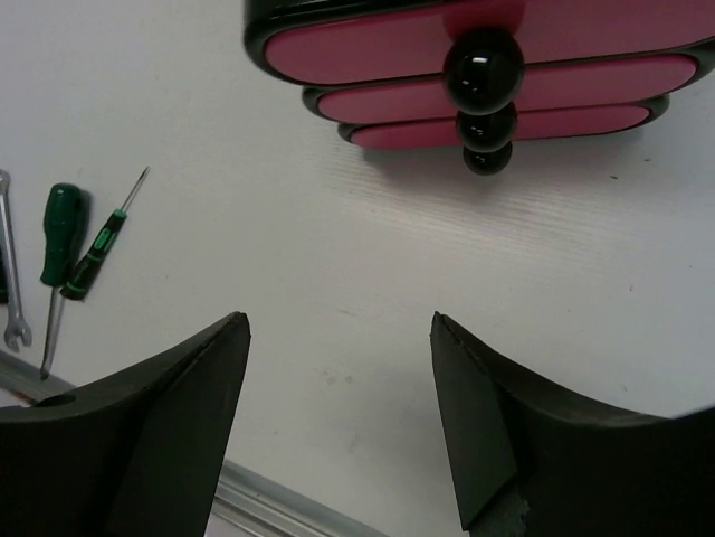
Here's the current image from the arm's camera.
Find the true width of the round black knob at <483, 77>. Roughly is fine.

3 cm

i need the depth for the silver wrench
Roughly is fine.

45 cm

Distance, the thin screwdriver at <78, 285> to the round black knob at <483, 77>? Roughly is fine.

41 cm

